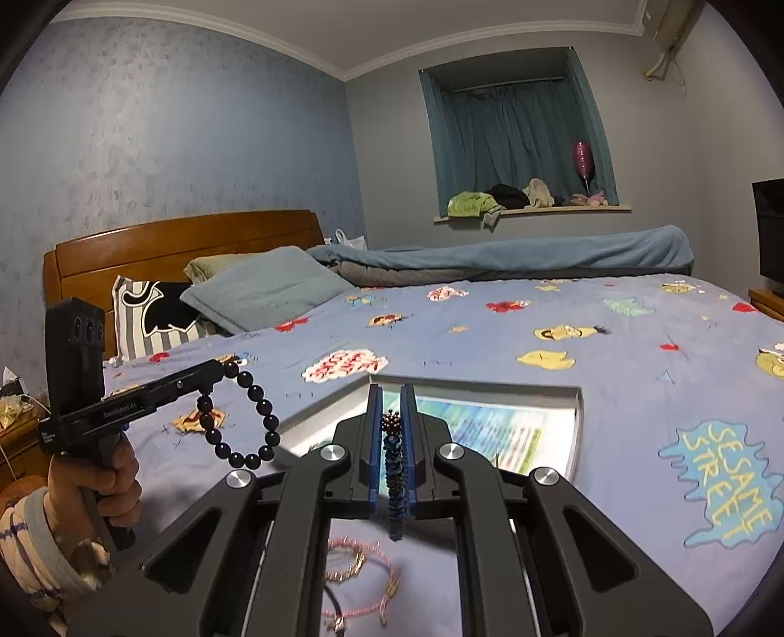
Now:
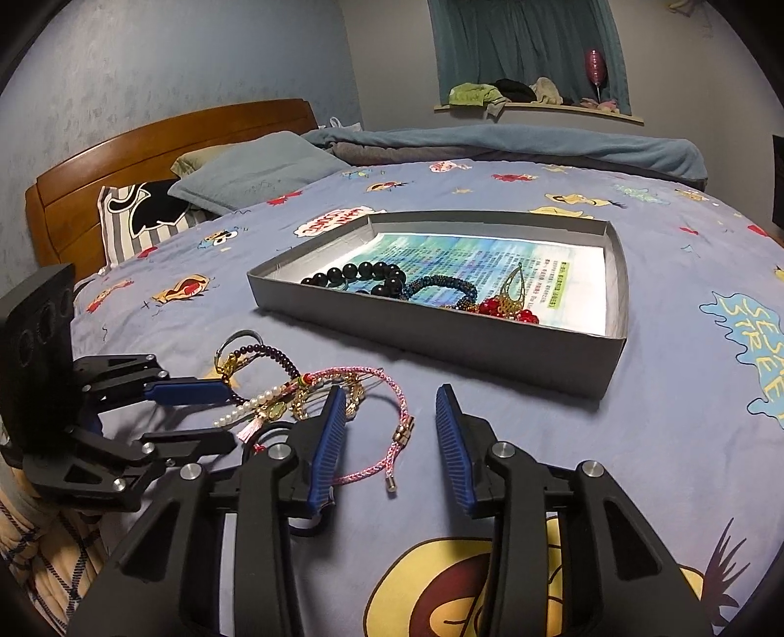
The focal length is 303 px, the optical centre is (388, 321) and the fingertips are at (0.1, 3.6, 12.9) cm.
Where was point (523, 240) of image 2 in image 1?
[504, 407]
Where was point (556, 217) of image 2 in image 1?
[537, 380]
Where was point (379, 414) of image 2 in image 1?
[375, 575]
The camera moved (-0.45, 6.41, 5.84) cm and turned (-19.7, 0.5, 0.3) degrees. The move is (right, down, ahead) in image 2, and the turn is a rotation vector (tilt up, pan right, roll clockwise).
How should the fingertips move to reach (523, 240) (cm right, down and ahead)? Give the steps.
Same point in image 1: (504, 407)
Lens distortion: too large to triangulate
Depth ≈ 26.9 cm
Right of the camera ≈ 13.3 cm
Down from the camera ≈ -8.0 cm
Offset = (right, down, depth) - fingertips = (13.3, -8.0, 26.9) - (0.1, 3.6, 12.9) = (13.2, -11.6, 14.0) cm
Between the fingers? no
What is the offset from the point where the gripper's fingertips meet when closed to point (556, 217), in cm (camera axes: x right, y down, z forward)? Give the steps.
Same point in image 1: (537, 380)
Lens distortion: too large to triangulate
Depth ≈ 24.2 cm
Right of the camera ≈ 16.0 cm
Down from the camera ≈ -9.9 cm
Offset = (right, down, depth) - fingertips = (16.0, -9.9, 24.2) - (0.1, 3.6, 12.9) = (15.9, -13.5, 11.3) cm
Between the fingers? no
